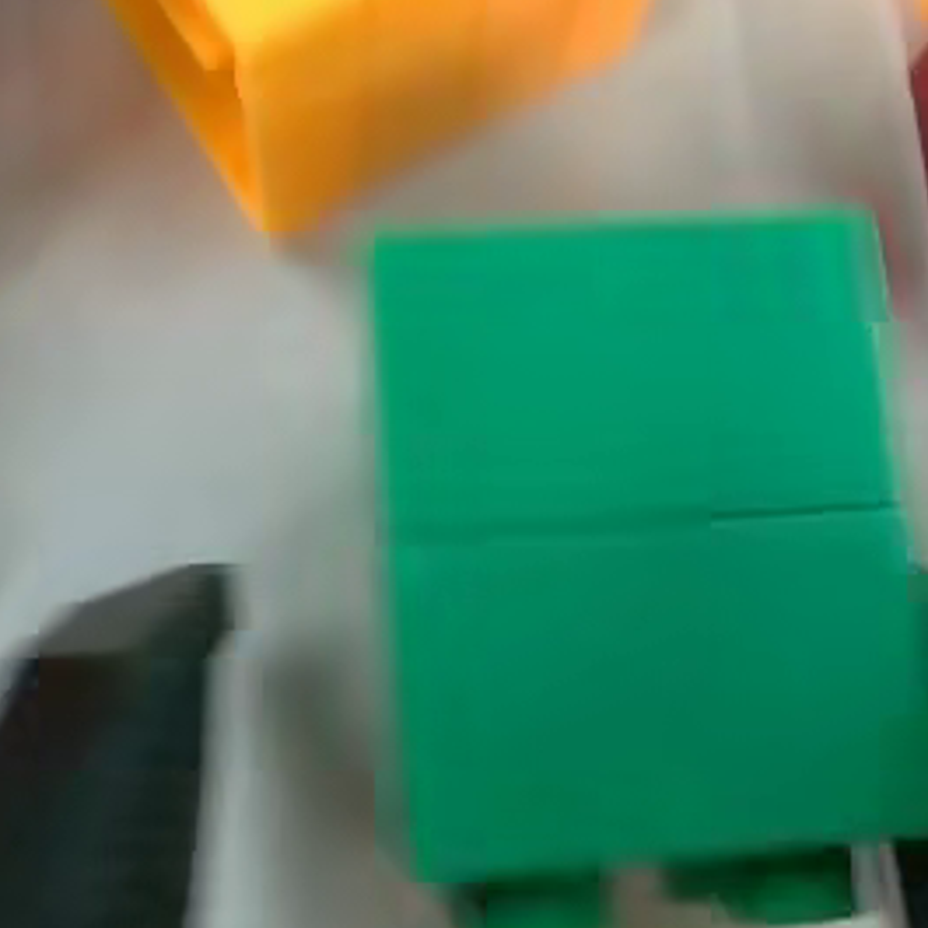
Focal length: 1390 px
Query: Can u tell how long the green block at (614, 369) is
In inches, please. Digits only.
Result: 1.2
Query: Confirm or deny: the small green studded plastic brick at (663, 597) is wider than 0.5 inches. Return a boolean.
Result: true
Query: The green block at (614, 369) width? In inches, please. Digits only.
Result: 0.8
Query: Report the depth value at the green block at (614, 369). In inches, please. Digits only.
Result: 3.4
